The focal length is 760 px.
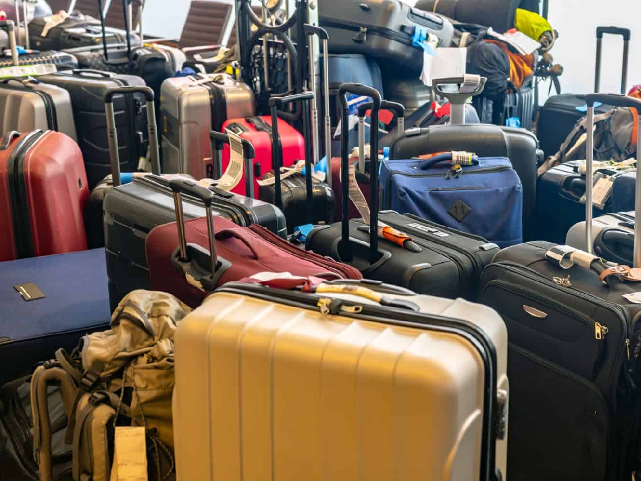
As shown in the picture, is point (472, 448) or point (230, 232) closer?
point (472, 448)

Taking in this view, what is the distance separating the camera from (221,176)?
2476mm

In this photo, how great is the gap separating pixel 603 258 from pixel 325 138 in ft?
4.91

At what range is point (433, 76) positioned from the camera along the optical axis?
14.3 feet

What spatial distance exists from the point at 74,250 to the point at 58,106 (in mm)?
1184

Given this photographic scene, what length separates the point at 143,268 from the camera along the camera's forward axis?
210 centimetres

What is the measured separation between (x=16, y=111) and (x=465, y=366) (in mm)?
3202

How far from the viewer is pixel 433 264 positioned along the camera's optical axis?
78.1 inches

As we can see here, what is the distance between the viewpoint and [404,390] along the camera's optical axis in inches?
43.4

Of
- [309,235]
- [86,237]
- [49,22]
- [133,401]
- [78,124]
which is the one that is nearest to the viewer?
[133,401]

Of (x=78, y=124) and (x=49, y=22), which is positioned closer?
(x=78, y=124)

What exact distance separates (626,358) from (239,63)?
3436mm

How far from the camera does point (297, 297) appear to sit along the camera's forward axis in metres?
1.32

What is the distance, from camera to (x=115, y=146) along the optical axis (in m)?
2.88

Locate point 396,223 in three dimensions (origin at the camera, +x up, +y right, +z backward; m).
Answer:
(0.05, 0.23, -2.30)

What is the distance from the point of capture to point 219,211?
2.05 metres

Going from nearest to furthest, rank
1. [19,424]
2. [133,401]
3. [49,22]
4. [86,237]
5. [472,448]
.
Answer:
[472,448] → [133,401] → [19,424] → [86,237] → [49,22]

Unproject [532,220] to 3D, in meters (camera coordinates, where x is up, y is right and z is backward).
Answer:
(0.08, 0.87, -3.10)

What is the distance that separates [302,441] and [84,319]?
3.84 feet

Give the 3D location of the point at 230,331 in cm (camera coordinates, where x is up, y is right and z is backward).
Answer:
(-15, -15, -129)

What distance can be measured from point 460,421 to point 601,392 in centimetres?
65

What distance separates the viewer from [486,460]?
1.19 m

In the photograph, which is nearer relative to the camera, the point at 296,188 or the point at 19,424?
the point at 19,424
